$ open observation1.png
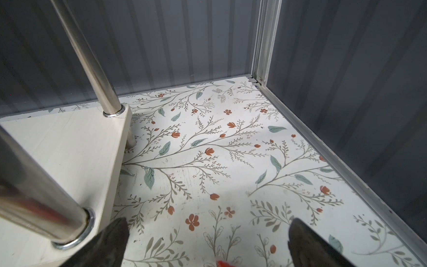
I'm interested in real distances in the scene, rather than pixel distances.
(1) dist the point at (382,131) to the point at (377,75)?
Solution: about 72 millimeters
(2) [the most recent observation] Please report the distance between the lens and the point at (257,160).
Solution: about 256 millimeters
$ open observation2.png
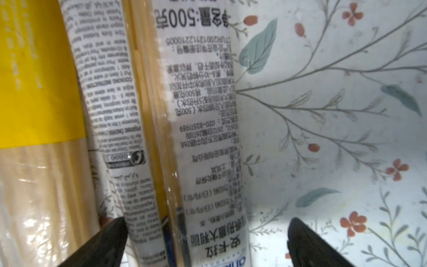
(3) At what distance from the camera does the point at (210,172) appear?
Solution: about 91 millimeters
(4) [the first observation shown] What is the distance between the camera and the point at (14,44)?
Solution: about 320 millimeters
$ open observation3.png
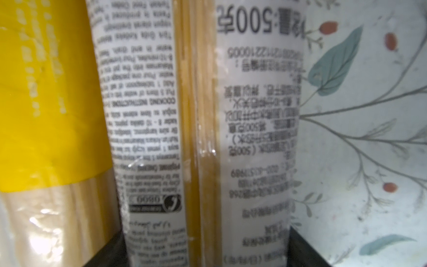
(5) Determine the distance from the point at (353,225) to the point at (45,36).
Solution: about 169 millimeters
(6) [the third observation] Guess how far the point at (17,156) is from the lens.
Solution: about 59 millimeters
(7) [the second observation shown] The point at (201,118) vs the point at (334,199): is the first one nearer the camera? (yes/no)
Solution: yes
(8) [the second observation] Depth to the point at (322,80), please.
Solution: about 109 millimeters
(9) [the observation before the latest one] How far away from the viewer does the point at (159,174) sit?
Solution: about 85 millimeters
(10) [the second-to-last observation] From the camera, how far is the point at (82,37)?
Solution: about 77 millimeters
